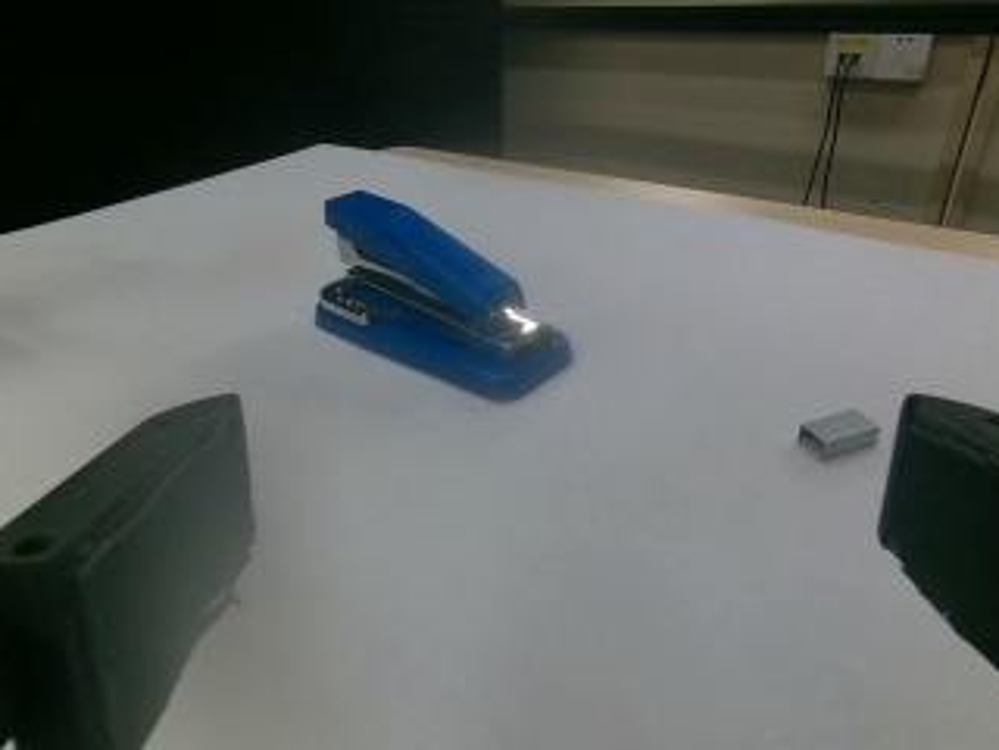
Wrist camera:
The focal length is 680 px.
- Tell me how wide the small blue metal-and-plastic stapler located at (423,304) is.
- 5.7 cm
